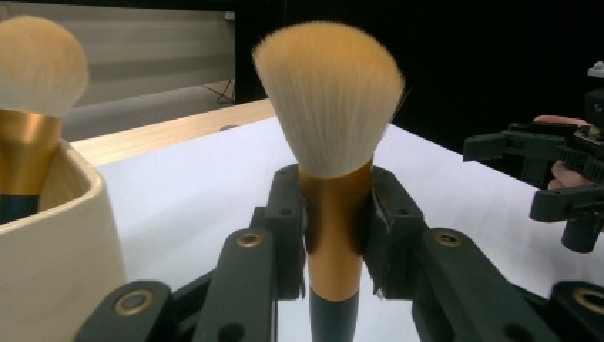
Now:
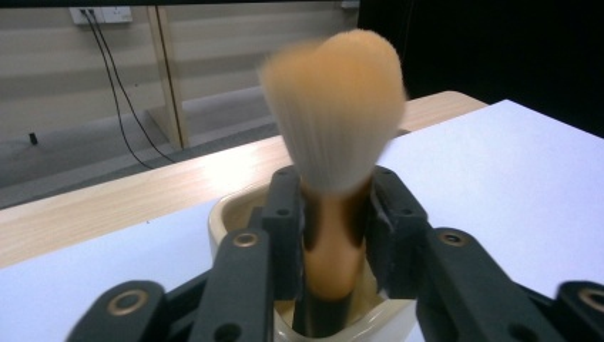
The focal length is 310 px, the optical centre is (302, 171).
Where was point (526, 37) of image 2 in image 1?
hidden
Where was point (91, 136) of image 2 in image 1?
out of view
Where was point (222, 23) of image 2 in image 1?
[89, 28]
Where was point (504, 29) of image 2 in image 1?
hidden
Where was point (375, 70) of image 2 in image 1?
moved
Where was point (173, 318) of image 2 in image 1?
on the gripper
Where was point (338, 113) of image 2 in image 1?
moved
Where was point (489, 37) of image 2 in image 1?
hidden
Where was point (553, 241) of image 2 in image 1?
hidden
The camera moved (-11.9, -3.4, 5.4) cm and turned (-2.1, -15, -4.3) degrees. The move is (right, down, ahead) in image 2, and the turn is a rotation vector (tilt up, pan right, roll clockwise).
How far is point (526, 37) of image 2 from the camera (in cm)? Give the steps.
In image 1: hidden, so can't triangulate
Depth ≈ 91.0 cm
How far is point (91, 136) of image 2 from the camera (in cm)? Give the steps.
In image 1: out of view, so can't triangulate
Depth ≈ 147.7 cm
